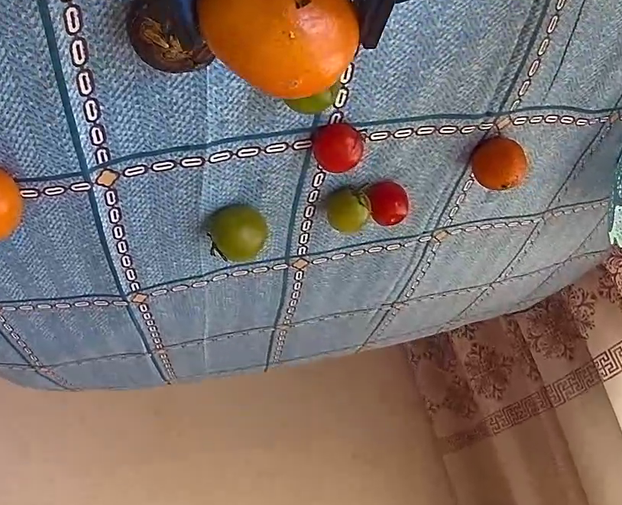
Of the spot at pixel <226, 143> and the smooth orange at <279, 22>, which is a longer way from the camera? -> spot at pixel <226, 143>
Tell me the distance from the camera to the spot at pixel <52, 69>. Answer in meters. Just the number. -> 0.168
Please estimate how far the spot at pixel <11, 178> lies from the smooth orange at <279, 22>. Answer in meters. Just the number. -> 0.195
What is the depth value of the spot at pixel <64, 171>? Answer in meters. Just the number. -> 0.219
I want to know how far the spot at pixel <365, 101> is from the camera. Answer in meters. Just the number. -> 0.246
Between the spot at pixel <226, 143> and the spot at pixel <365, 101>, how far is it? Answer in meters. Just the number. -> 0.079
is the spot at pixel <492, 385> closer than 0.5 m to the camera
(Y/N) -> N
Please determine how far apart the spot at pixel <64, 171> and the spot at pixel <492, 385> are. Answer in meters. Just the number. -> 0.999
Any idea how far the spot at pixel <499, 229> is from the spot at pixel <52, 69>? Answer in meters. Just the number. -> 0.391
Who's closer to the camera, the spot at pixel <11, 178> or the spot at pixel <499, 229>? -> spot at pixel <11, 178>
